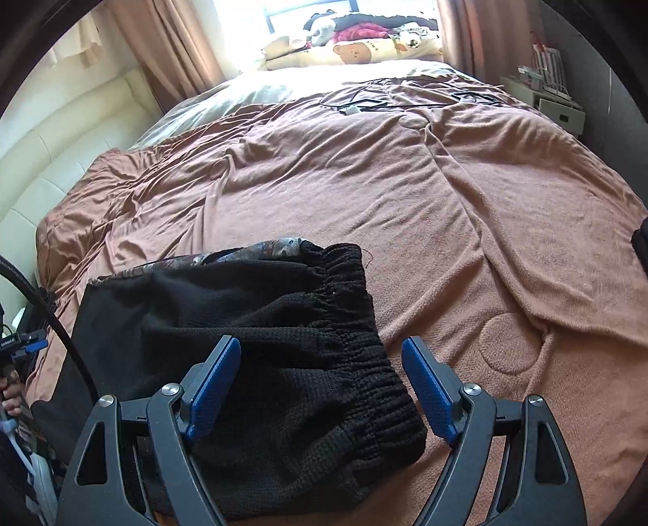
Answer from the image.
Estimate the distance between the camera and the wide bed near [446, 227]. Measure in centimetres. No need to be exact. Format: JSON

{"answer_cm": 21}

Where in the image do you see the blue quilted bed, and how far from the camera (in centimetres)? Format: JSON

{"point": null, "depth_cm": null}

